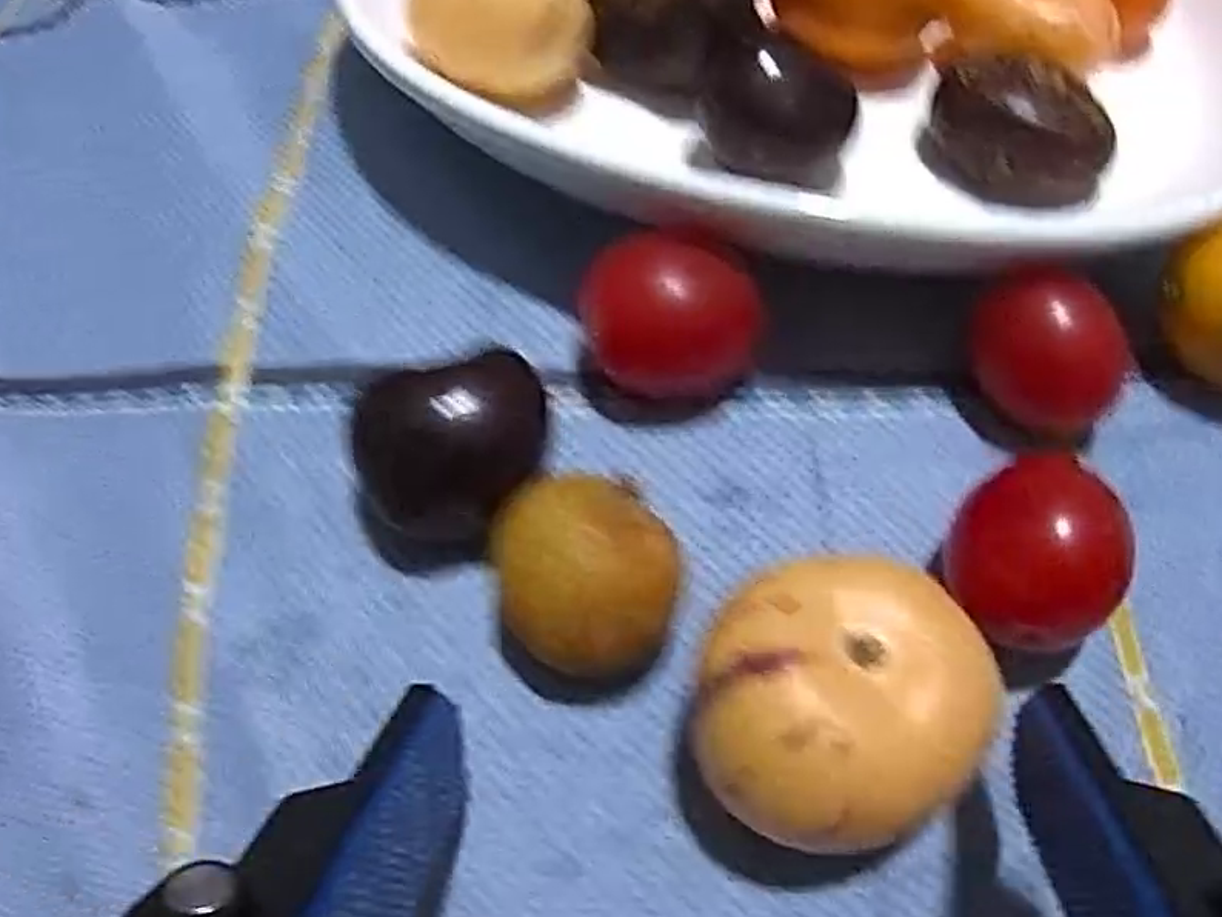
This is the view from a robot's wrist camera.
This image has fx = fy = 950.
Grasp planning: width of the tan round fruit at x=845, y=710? 40 mm
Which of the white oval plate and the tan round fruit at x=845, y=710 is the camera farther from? the white oval plate
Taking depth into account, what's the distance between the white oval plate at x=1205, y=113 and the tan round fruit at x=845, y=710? 201 mm
